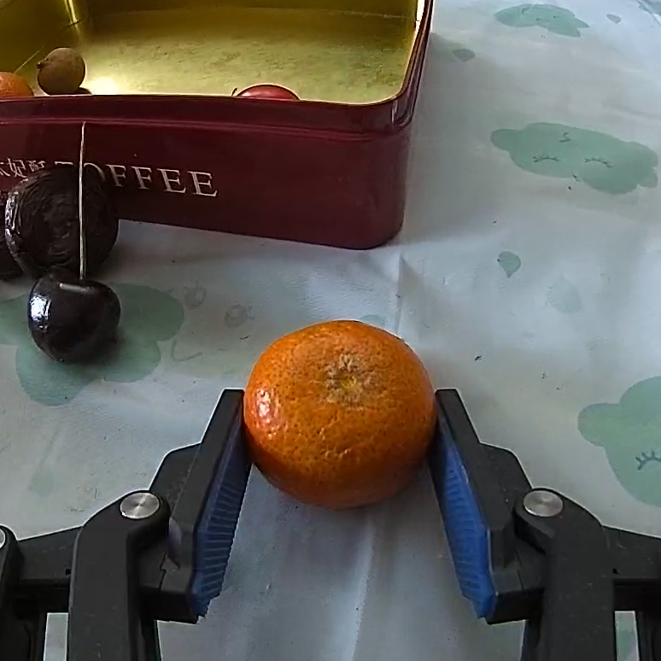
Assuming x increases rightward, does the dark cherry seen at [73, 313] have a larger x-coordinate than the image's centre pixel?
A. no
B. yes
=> A.
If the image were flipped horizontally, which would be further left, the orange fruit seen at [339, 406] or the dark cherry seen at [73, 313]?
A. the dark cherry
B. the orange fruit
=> B.
